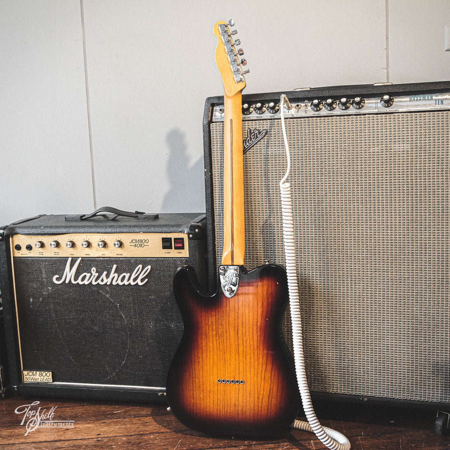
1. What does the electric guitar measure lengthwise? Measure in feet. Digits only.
3.1
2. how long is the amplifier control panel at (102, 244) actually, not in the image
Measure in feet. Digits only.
1.5
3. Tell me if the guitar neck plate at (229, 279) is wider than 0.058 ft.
Yes
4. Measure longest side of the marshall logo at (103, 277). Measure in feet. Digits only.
0.8
